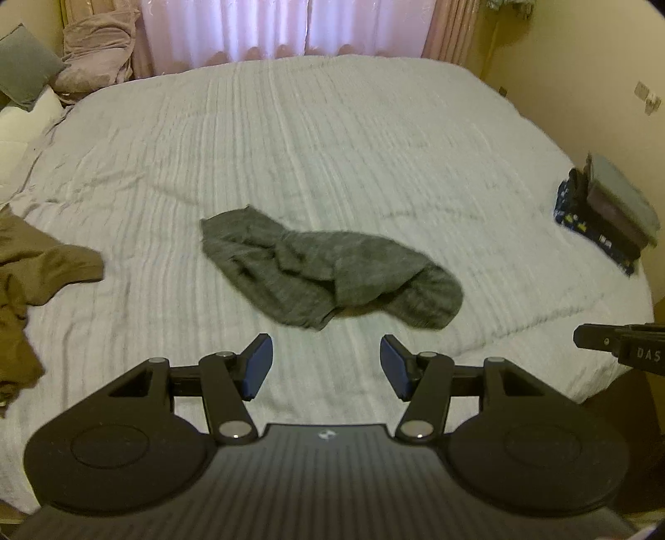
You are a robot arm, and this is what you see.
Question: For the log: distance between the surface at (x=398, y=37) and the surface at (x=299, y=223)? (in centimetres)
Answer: I'd say 173.5 cm.

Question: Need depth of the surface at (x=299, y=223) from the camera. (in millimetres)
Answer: It's about 581 mm away.

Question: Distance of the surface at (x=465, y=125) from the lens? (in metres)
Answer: I'd estimate 0.891 m.

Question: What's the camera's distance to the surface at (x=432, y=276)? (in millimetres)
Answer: About 465 mm.

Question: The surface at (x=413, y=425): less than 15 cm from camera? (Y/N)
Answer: Y.

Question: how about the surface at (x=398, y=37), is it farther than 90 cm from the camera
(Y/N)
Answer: Y.

